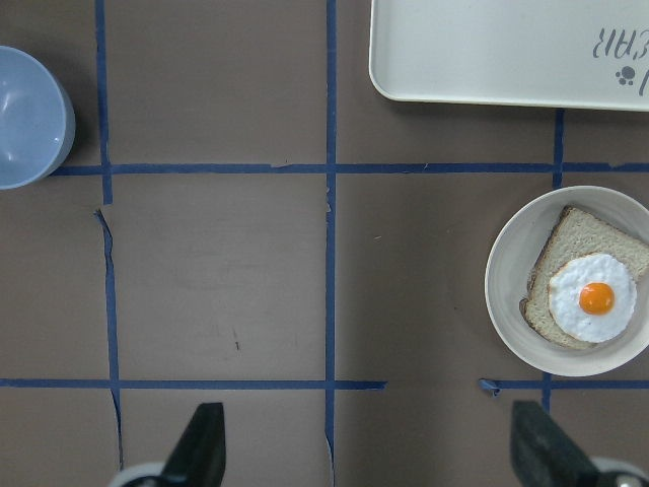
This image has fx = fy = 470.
Operator question: is the bread to the gripper's left in this view? True or false?
False.
Would moving the gripper 200 mm in its pointing direction leave it still before the bread? True or false?
True.
